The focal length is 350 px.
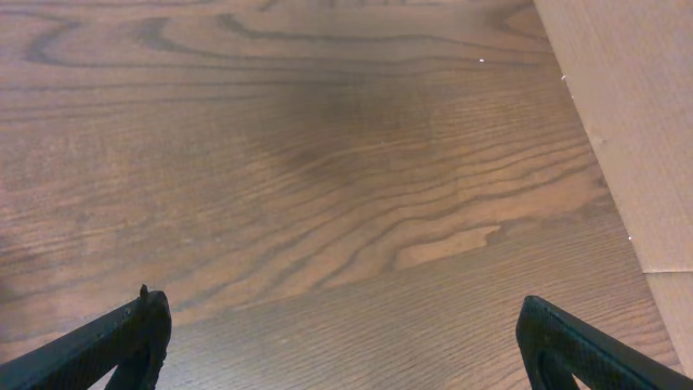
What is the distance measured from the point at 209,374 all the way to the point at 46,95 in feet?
0.901

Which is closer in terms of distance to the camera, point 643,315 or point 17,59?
point 17,59

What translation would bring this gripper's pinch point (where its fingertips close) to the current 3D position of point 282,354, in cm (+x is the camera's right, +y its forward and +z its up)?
(-5.0, 19.5, -9.8)

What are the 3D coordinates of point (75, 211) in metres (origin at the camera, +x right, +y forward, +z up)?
(-0.219, 0.284, -0.015)

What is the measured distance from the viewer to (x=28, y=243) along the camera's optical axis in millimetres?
273

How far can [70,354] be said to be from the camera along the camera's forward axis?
62mm

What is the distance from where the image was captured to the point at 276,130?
336 millimetres

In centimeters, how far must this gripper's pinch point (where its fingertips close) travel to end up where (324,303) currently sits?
22.0

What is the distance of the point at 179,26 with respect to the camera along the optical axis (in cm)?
34.2

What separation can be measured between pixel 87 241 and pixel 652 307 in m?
0.553

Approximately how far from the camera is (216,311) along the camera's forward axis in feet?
0.943

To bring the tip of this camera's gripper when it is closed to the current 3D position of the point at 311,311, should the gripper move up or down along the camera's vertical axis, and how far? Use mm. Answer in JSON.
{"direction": "down", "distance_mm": 67}

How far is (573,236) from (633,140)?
4.73 inches

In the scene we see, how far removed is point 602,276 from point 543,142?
0.157 metres

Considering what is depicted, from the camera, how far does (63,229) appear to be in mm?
280

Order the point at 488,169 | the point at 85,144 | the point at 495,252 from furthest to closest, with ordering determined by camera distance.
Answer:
the point at 488,169 > the point at 495,252 > the point at 85,144

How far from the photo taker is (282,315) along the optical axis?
0.297 m

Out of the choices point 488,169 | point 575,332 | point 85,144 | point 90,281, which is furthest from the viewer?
point 488,169

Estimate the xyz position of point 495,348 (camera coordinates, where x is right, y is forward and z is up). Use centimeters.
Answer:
(14.3, 32.7, -14.5)

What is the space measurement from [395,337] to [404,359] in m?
0.020

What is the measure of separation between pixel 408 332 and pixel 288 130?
8.55 inches

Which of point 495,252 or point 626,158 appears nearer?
point 495,252

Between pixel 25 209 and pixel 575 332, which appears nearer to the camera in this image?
pixel 575 332

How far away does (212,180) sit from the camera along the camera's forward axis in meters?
0.312

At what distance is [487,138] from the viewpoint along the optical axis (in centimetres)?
38.3

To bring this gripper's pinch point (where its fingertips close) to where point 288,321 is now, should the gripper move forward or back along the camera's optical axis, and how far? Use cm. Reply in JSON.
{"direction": "forward", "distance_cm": 20.2}

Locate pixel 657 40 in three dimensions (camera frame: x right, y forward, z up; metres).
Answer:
(0.303, 0.336, 0.147)
